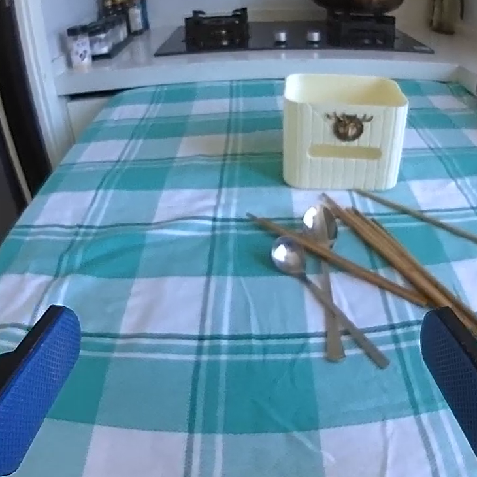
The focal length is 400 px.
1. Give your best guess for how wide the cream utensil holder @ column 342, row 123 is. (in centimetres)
15.7 cm
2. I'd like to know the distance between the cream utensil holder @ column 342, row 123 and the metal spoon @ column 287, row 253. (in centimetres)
18.0 cm
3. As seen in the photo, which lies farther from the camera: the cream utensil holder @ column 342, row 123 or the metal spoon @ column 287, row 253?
the cream utensil holder
